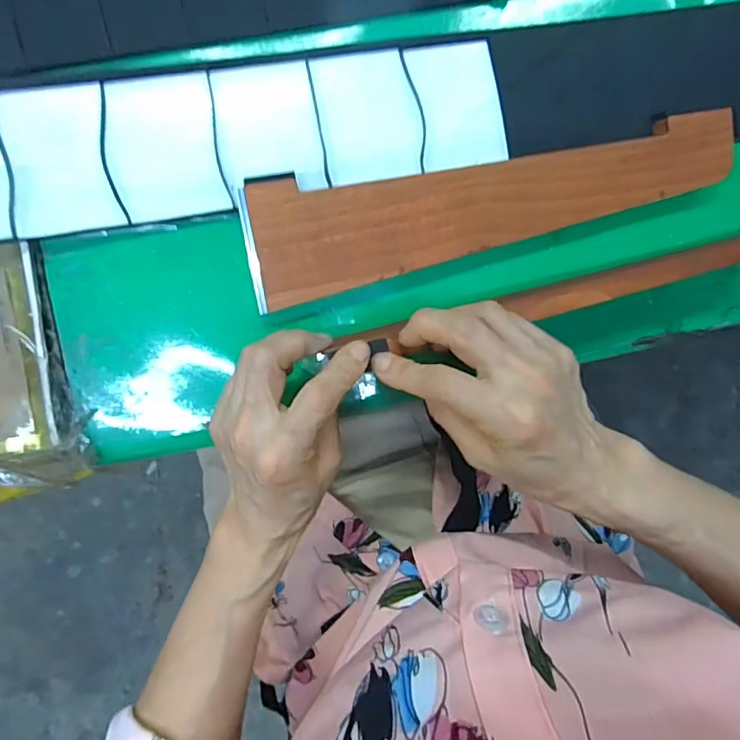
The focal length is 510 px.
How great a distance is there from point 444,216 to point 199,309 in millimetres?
172

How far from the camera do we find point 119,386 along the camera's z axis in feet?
1.05

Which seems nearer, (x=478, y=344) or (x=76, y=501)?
(x=478, y=344)

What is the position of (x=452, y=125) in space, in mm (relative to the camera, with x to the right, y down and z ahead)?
(56, -170, 334)

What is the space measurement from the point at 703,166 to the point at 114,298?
41.1cm

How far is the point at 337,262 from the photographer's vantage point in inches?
12.52

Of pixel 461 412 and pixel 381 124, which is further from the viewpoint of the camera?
pixel 381 124

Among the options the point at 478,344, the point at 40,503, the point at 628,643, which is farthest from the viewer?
the point at 40,503

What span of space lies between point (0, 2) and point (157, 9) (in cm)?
8.9

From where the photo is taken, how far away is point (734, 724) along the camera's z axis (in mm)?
160

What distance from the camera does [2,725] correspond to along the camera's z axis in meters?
0.99

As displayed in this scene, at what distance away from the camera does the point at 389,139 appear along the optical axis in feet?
1.07

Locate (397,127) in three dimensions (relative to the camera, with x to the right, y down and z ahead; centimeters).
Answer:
(1.8, -16.5, 32.7)

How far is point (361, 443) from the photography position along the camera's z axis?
47.2cm

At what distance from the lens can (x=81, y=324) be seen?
12.27 inches

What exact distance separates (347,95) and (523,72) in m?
0.13

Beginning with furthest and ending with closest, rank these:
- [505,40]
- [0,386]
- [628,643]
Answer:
[505,40] → [0,386] → [628,643]

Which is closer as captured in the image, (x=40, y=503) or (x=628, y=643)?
(x=628, y=643)

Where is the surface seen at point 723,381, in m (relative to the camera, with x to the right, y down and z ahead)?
(0.806, 0.017, 1.197)

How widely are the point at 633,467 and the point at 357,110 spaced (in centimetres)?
26.8

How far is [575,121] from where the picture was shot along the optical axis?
1.145 feet

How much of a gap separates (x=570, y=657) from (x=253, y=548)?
164mm

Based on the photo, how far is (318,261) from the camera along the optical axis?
0.32 m
